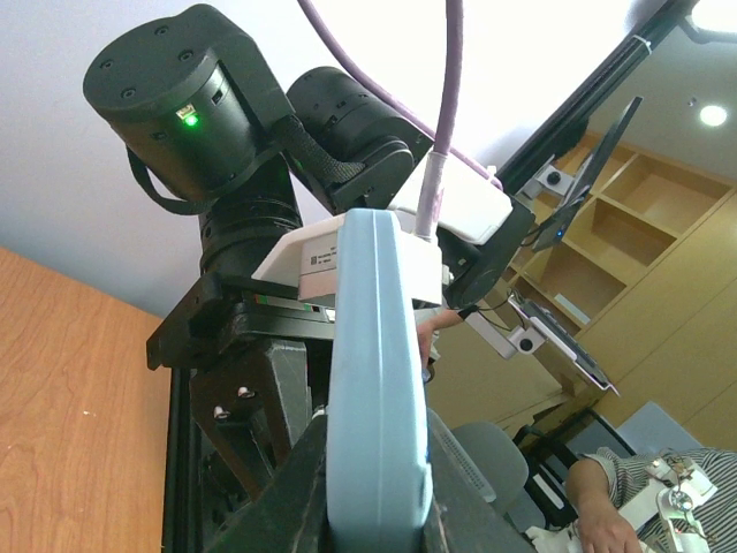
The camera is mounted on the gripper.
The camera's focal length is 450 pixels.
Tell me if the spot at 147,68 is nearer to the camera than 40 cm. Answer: yes
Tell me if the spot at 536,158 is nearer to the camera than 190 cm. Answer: yes
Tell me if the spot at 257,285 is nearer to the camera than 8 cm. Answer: no
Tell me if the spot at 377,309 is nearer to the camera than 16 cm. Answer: yes
